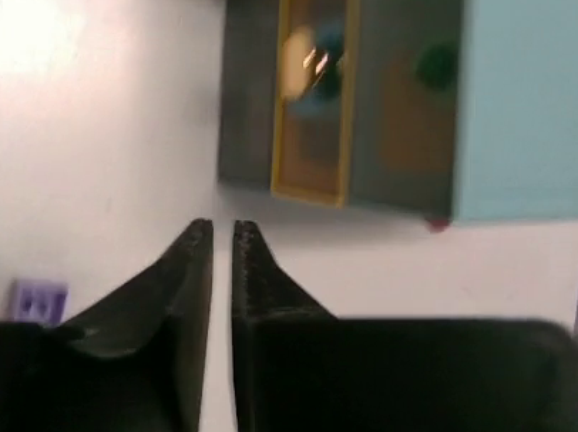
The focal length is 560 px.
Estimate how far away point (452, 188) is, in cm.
25.1
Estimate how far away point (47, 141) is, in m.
0.385
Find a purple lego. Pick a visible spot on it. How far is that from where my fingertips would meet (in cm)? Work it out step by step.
Where the fingertips would meet: at (222, 231), depth ≈ 14.9 cm
Purple lego: at (36, 299), depth ≈ 36.9 cm
Ahead = object depth − fingertip depth = 36.9 − 14.9 = 22.0 cm
Right of the fingertips ≈ -13.1 cm
Down from the fingertips ≈ 7.0 cm
Total distance = √(ahead² + right² + down²) = √(22.0² + (-13.1)² + 7.0²) = 26.5 cm
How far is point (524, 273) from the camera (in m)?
0.670
